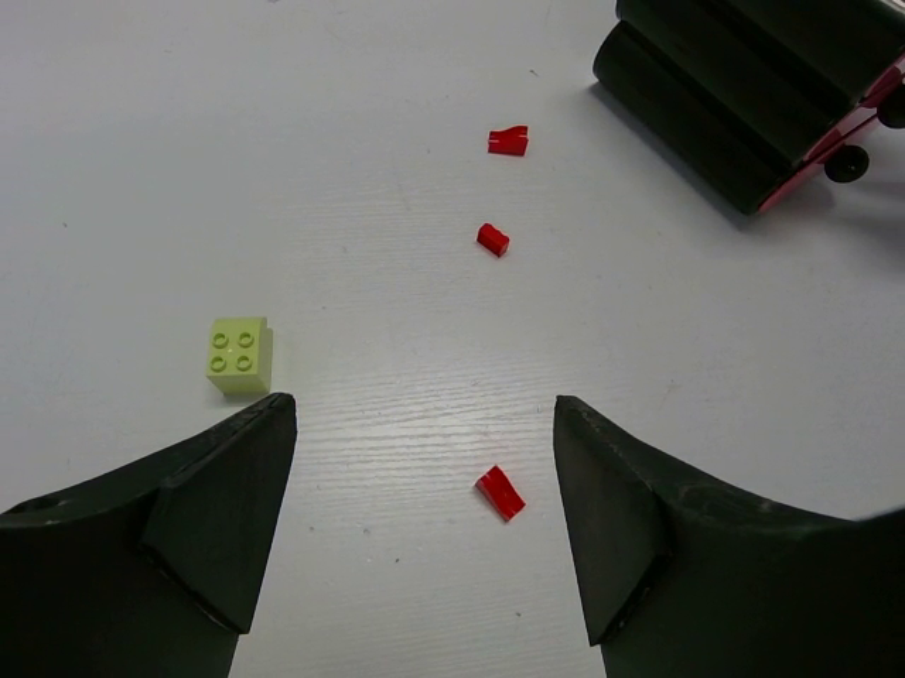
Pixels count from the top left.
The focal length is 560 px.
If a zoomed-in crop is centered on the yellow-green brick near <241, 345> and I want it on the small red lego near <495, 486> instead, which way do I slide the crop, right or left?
right

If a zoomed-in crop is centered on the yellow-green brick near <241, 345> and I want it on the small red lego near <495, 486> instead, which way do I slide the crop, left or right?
right

